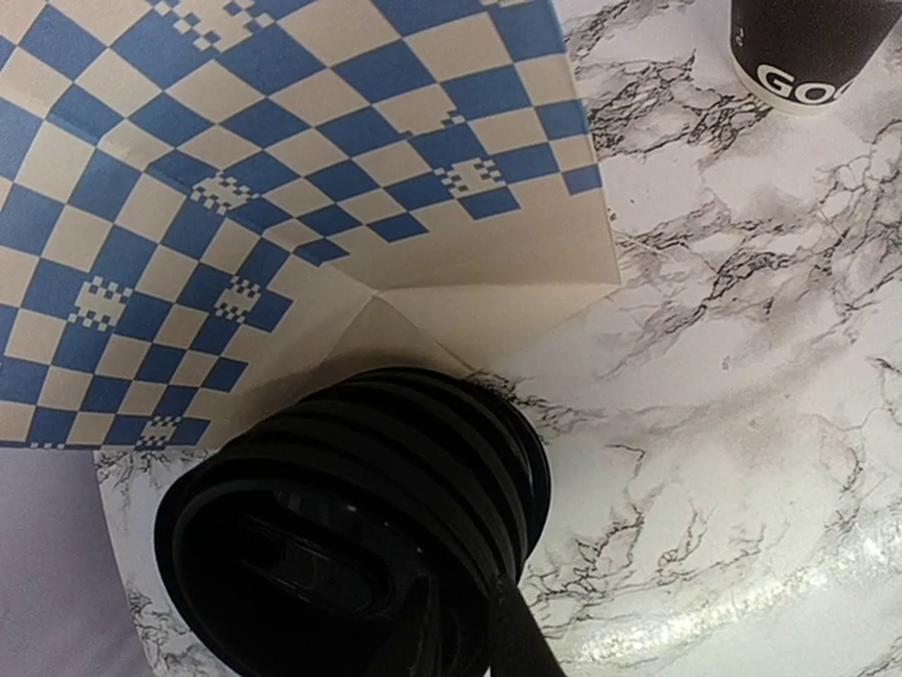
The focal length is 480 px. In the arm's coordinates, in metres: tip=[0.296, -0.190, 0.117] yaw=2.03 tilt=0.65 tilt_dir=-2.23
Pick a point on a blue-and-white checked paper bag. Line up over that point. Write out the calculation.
Blue-and-white checked paper bag: at (264, 196)
Going straight down, the gripper lands at: (464, 596)
Error right in the image ≈ -0.032 m
Error up in the image ≈ 0.084 m
Image right, in the arm's axes = (cos(yaw), sin(yaw)) = (cos(2.03), sin(2.03)) = (-0.443, 0.896)
Image up, in the arm's axes = (-sin(yaw), cos(yaw)) = (-0.896, -0.443)
Move = error right * image right + error up * image up = -0.032 * (-0.443, 0.896) + 0.084 * (-0.896, -0.443) = (-0.061, -0.066) m
Goal = tip + move = (0.296, -0.190) + (-0.061, -0.066) = (0.235, -0.256) m
Length of the move = sqrt((-0.061)^2 + (-0.066)^2) = 0.090 m
Lined up already (within 0.02 m)? 0.090 >= 0.02, so no
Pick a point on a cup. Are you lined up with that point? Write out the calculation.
Cup: at (799, 50)
Going straight down, the gripper lands at: (464, 596)
Error right in the image ≈ 0.127 m
Error up in the image ≈ 0.174 m
Image right, in the arm's axes = (cos(yaw), sin(yaw)) = (cos(2.03), sin(2.03)) = (-0.443, 0.896)
Image up, in the arm's axes = (-sin(yaw), cos(yaw)) = (-0.896, -0.443)
Move = error right * image right + error up * image up = 0.127 * (-0.443, 0.896) + 0.174 * (-0.896, -0.443) = (-0.212, 0.037) m
Goal = tip + move = (0.296, -0.190) + (-0.212, 0.037) = (0.084, -0.153) m
Length of the move = sqrt((-0.212)^2 + 0.037^2) = 0.215 m
Lined up (within 0.02 m)? 0.215 >= 0.02, so no
